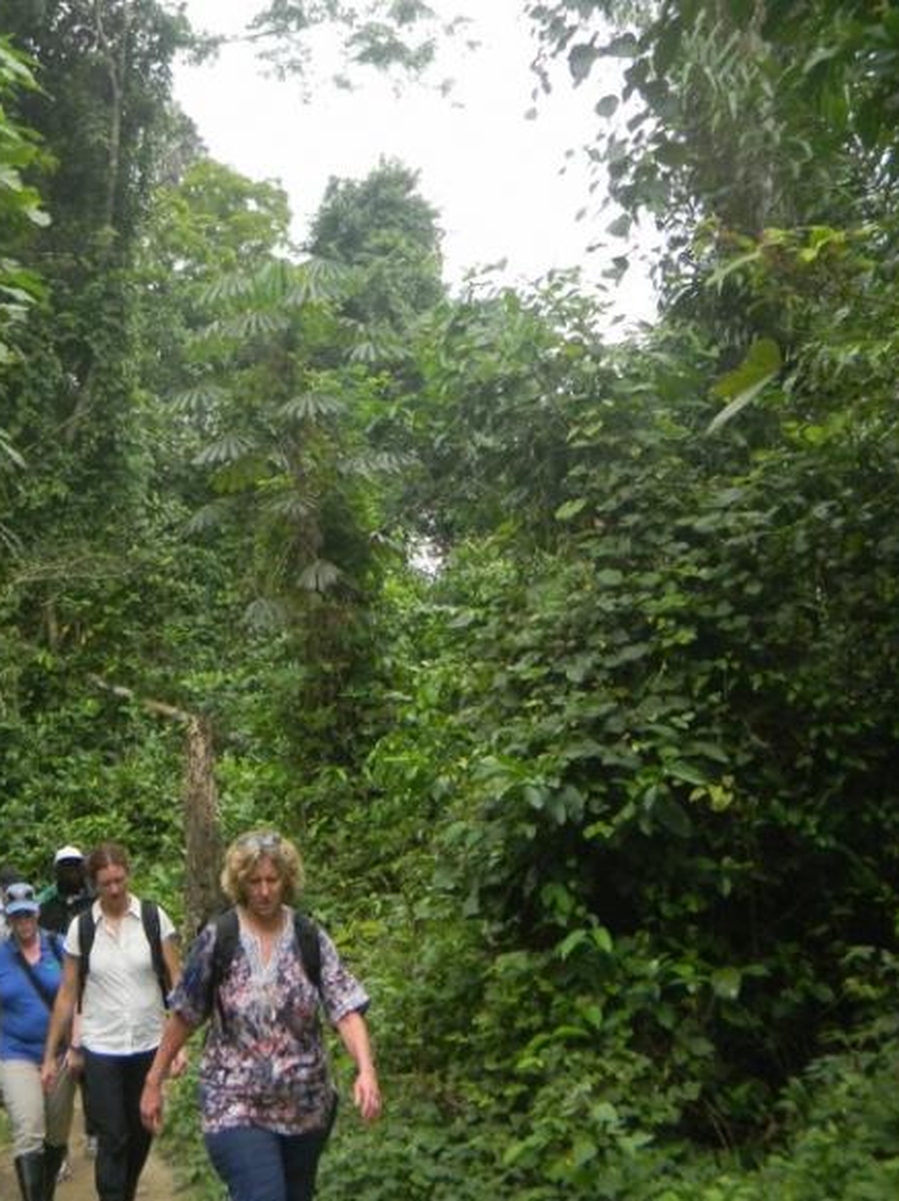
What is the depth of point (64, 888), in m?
7.996
